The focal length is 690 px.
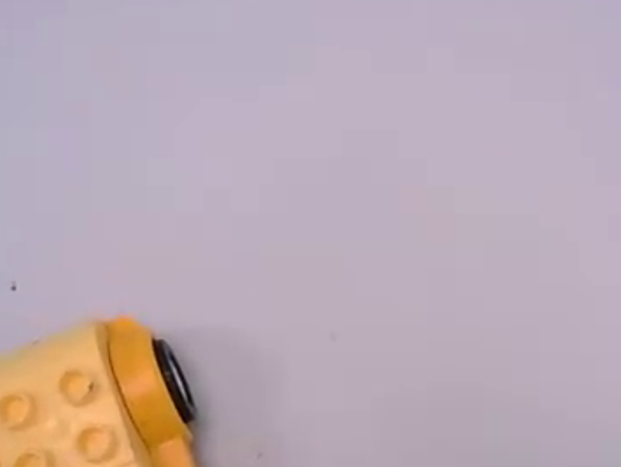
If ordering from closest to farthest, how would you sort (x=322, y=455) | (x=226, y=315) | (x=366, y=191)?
(x=322, y=455)
(x=226, y=315)
(x=366, y=191)

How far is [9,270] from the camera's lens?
239mm

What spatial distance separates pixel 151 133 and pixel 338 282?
0.090m

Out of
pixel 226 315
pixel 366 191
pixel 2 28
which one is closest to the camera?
pixel 226 315

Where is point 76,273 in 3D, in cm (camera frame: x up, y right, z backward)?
(-1.4, -7.8, -23.8)

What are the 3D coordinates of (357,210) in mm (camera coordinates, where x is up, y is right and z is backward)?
(8, 17, -246)

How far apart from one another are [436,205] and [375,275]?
3.6 cm

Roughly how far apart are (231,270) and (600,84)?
0.162 metres

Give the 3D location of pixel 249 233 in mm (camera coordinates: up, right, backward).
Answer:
(0, -21, -243)

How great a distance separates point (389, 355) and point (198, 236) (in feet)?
0.255

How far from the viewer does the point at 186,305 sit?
0.761 ft

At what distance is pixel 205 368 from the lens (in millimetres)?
222

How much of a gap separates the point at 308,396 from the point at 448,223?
0.079 m

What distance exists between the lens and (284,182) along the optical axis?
0.828 feet

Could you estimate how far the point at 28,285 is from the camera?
0.776 feet

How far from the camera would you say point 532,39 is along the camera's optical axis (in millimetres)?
280

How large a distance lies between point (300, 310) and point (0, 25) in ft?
0.549

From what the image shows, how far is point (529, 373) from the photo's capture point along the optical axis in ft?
0.714

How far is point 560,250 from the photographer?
9.34 inches

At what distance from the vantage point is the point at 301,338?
0.740 ft

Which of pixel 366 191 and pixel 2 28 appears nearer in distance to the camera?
pixel 366 191

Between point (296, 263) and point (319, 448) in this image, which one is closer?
point (319, 448)
